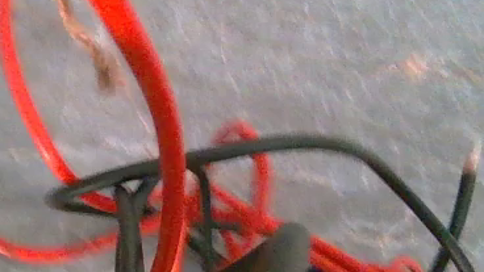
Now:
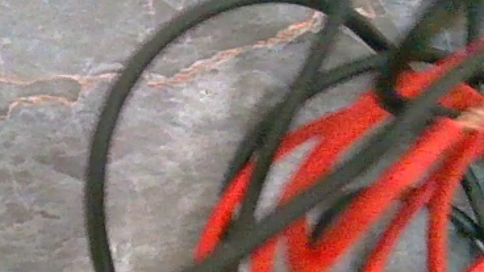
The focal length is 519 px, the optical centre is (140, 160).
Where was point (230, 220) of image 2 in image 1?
out of view
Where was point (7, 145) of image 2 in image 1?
out of view
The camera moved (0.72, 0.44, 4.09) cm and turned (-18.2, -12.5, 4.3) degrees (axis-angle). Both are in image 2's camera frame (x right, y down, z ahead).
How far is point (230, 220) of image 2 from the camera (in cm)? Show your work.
Match in image 1: out of view, so can't triangulate
Depth ≈ 10.0 cm
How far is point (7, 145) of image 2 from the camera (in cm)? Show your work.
Match in image 1: out of view, so can't triangulate
Depth ≈ 9.2 cm
